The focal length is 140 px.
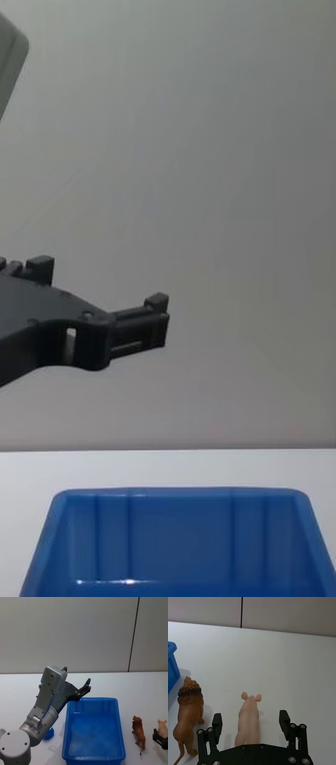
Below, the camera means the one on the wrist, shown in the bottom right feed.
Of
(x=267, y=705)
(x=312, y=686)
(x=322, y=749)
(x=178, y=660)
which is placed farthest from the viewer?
(x=178, y=660)

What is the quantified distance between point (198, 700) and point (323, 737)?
0.652ft

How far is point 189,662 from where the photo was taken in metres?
0.321

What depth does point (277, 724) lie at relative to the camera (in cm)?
22.9

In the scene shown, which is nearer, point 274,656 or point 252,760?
point 252,760

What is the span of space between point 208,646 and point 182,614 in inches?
7.66

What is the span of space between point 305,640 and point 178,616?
1.420 ft

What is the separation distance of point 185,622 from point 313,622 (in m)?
0.437

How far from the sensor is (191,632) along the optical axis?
42.5cm

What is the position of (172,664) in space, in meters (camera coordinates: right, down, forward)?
(-0.147, -0.030, 0.247)

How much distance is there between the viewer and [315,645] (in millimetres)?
421

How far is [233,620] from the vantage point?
0.464m

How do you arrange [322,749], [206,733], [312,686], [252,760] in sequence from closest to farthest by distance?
[252,760] → [206,733] → [322,749] → [312,686]

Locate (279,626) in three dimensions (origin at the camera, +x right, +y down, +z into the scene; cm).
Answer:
(9.4, -18.4, 46.9)

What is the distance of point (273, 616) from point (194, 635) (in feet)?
0.847

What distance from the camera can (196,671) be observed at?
0.301 meters

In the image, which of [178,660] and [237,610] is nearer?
[178,660]

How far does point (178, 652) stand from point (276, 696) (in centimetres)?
27.0

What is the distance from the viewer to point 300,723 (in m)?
0.234

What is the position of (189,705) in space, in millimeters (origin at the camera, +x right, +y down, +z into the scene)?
(-81, 32, 175)

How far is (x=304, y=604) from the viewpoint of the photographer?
16.41 inches

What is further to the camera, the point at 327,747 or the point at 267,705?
the point at 267,705

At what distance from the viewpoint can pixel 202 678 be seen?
0.944 ft
